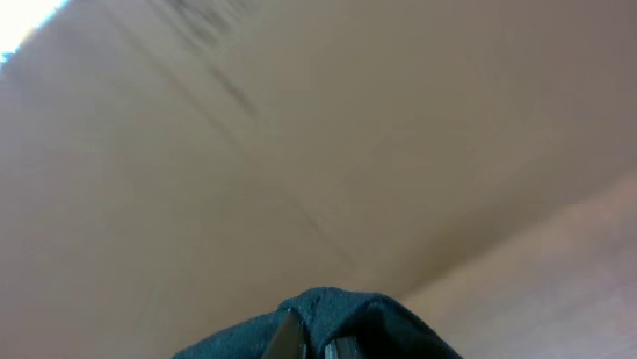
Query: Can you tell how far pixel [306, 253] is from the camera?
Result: 67.8 centimeters
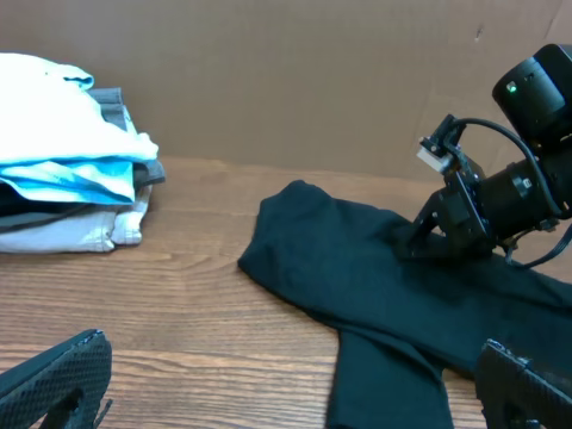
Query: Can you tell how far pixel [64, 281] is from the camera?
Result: 34.7 centimeters
